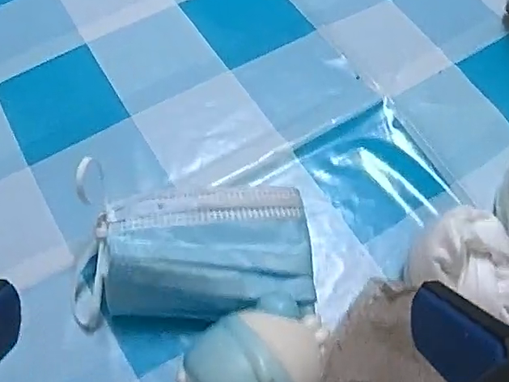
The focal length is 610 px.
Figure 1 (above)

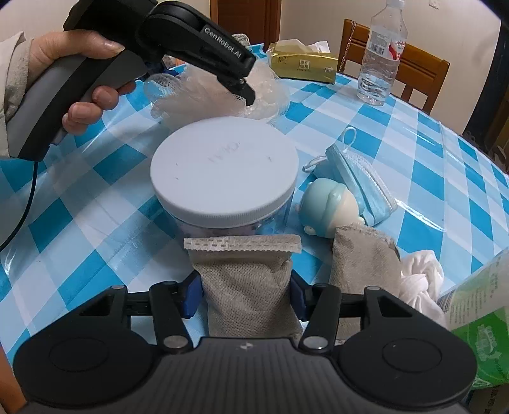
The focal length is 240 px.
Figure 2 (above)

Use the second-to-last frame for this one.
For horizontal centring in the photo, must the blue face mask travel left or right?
right

